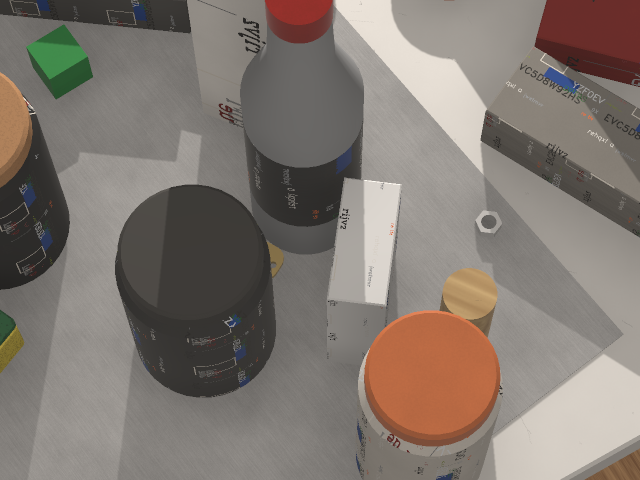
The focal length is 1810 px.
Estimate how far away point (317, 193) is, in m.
0.915
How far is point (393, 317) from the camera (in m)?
0.977
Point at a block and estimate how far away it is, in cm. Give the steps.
Position in the image: (60, 61)
Edges: (44, 36), (75, 86)
Size in the image = √((75 - 44)² + (86 - 36)²) = 59 px
Real size ≈ 3.3 cm
Depth = focal length · real size / size in the image = 1810 · 3.3 / 59 = 101.2 cm
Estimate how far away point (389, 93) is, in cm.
102.8
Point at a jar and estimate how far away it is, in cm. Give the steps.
Position in the image: (427, 400)
Edges: (358, 395), (502, 395)
Size in the image = 502 - 358 = 144 px
Real size ≈ 6.6 cm
Depth = focal length · real size / size in the image = 1810 · 6.6 / 144 = 83.0 cm
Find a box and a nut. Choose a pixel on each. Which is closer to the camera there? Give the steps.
Box: pixel (361, 268), depth ≈ 88.4 cm
Nut: pixel (491, 217), depth ≈ 99.4 cm
Comparison: 88.4 < 99.4
Closer to the camera: box
